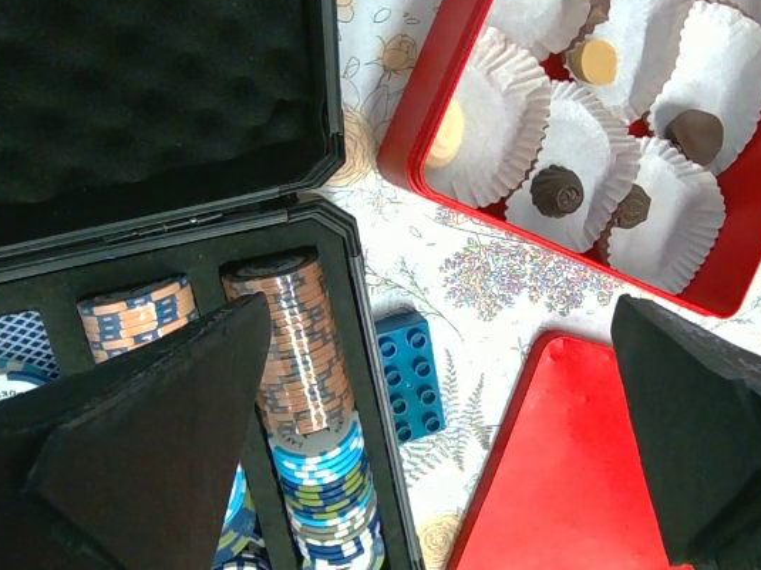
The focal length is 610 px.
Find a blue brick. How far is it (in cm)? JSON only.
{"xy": [404, 334], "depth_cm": 31.0}
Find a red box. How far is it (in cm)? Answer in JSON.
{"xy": [760, 172], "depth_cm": 34.5}
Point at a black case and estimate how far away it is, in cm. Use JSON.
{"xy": [90, 26], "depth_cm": 18.6}
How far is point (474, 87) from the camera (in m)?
0.312
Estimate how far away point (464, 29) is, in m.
0.258
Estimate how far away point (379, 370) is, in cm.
27.3
